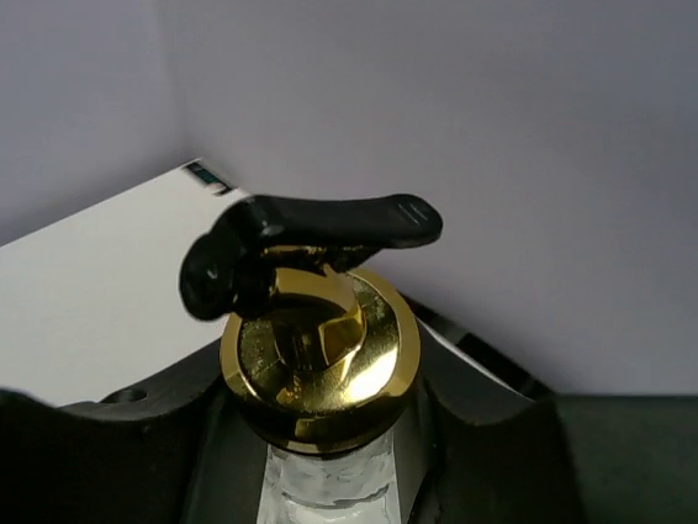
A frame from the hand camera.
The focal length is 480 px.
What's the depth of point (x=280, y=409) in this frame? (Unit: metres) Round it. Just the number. 0.09
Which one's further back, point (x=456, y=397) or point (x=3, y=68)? point (x=3, y=68)
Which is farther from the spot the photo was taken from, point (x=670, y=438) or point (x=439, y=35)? point (x=439, y=35)
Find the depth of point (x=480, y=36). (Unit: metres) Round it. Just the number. 0.43
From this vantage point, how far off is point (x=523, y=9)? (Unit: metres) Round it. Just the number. 0.39
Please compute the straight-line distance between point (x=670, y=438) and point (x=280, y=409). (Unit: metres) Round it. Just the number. 0.07
